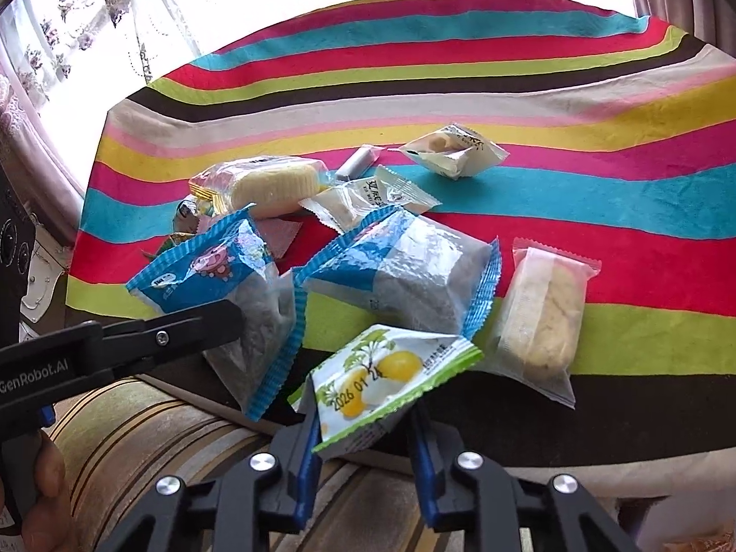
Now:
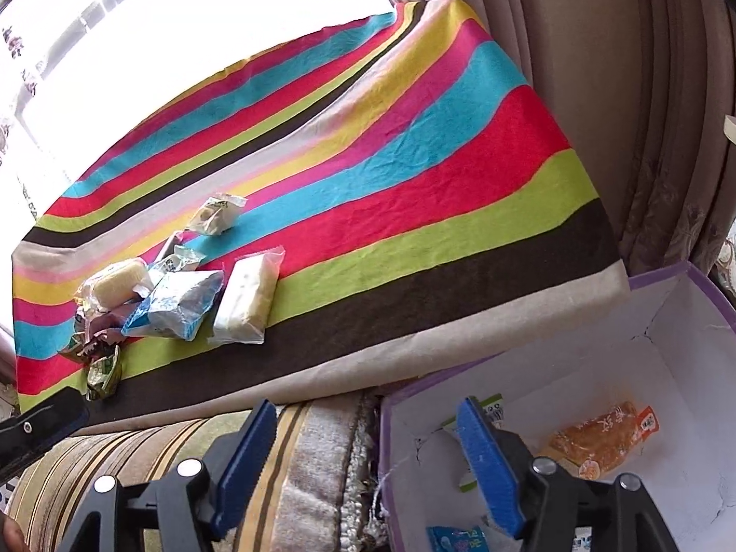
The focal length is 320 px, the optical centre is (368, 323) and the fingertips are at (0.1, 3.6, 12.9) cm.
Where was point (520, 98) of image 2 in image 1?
out of view
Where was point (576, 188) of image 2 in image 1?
out of view
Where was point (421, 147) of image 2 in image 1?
[705, 208]
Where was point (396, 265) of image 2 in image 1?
[698, 355]
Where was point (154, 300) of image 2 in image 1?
[389, 253]
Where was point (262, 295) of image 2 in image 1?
[580, 329]
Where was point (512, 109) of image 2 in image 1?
out of view
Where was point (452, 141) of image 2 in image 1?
[735, 224]
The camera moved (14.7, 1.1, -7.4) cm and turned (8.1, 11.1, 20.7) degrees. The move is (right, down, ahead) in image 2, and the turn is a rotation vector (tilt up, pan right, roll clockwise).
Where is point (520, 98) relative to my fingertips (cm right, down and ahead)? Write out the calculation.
In image 1: out of view, so can't triangulate
Estimated depth ~ 18.8 cm
Right of the camera ~ 12.2 cm
Down from the camera ~ -18.0 cm
From the fingertips = (right, down, depth) - fingertips = (12.2, -18.0, 18.8) - (0.1, 3.6, 12.9) = (12.1, -21.6, 5.9) cm
Is that point where the fingertips would close? no
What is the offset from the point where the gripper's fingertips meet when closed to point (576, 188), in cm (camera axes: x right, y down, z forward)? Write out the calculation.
In image 1: out of view, so can't triangulate
Estimated depth ~ 17.6 cm
Right of the camera ~ 14.7 cm
Down from the camera ~ -9.5 cm
From the fingertips = (right, down, depth) - fingertips = (14.7, -9.5, 17.6) - (0.1, 3.6, 12.9) = (14.6, -13.1, 4.7) cm
Is that point where the fingertips would close? no
